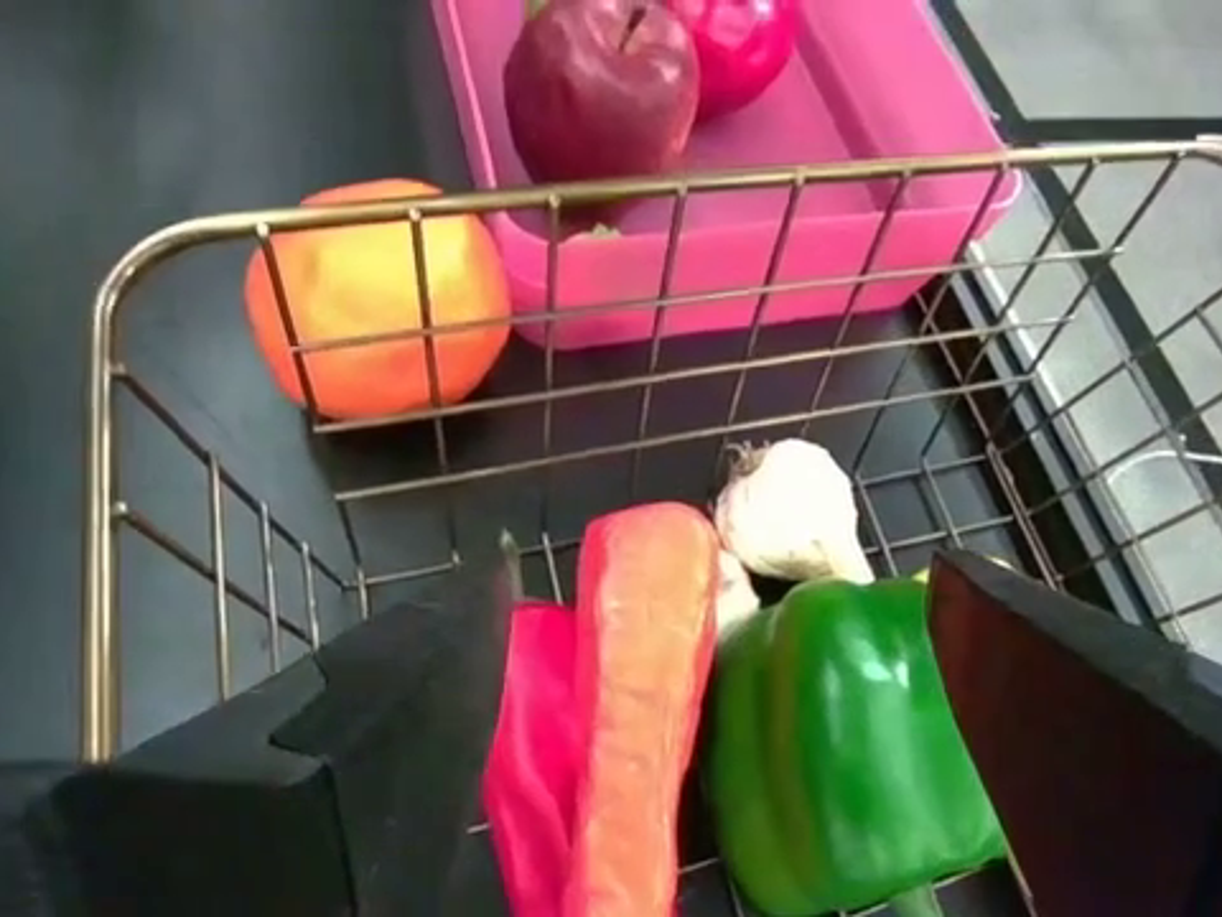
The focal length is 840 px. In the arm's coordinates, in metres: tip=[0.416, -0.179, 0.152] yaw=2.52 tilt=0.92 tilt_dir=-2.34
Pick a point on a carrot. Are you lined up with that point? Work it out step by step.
Carrot: pixel (637, 714)
Where the gripper would land, going straight down: (631, 745)
Gap right in the picture: about 0.001 m
Gap up in the picture: about 0.006 m
Picture right, in the arm's axes = (cos(yaw), sin(yaw)) = (cos(2.52), sin(2.52)) = (-0.813, 0.582)
Picture up, in the arm's axes = (-sin(yaw), cos(yaw)) = (-0.582, -0.813)
Move = gap right * picture right + gap up * picture up = 0.001 * (-0.813, 0.582) + 0.006 * (-0.582, -0.813) = (-0.004, -0.004) m
Target = tip + move = (0.416, -0.179) + (-0.004, -0.004) = (0.412, -0.183) m
Length of the move = sqrt((-0.004)^2 + (-0.004)^2) = 0.006 m
Lined up (within 0.02 m)? 0.006 < 0.02, so yes
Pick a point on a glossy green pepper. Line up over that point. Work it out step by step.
Glossy green pepper: pixel (833, 739)
Where the gripper would land, going straight down: (631, 745)
Gap right in the picture: about 0.044 m
Gap up in the picture: about -0.001 m
Picture right, in the arm's axes = (cos(yaw), sin(yaw)) = (cos(2.52), sin(2.52)) = (-0.813, 0.582)
Picture up, in the arm's axes = (-sin(yaw), cos(yaw)) = (-0.582, -0.813)
Move = gap right * picture right + gap up * picture up = 0.044 * (-0.813, 0.582) + (-0.001) * (-0.582, -0.813) = (-0.035, 0.026) m
Target = tip + move = (0.416, -0.179) + (-0.035, 0.026) = (0.381, -0.153) m
Length of the move = sqrt((-0.035)^2 + 0.026^2) = 0.044 m
Lined up before the move (within 0.02 m)? 0.044 >= 0.02, so no
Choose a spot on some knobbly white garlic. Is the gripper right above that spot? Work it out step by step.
Knobbly white garlic: pixel (790, 510)
Where the gripper would land, going straight down: (631, 745)
Gap right in the picture: about 0.048 m
Gap up in the picture: about 0.071 m
Picture right, in the arm's axes = (cos(yaw), sin(yaw)) = (cos(2.52), sin(2.52)) = (-0.813, 0.582)
Picture up, in the arm's axes = (-sin(yaw), cos(yaw)) = (-0.582, -0.813)
Move = gap right * picture right + gap up * picture up = 0.048 * (-0.813, 0.582) + 0.071 * (-0.582, -0.813) = (-0.080, -0.030) m
Target = tip + move = (0.416, -0.179) + (-0.080, -0.030) = (0.336, -0.209) m
Length of the move = sqrt((-0.080)^2 + (-0.030)^2) = 0.085 m
Lined up (within 0.02 m)? 0.085 >= 0.02, so no
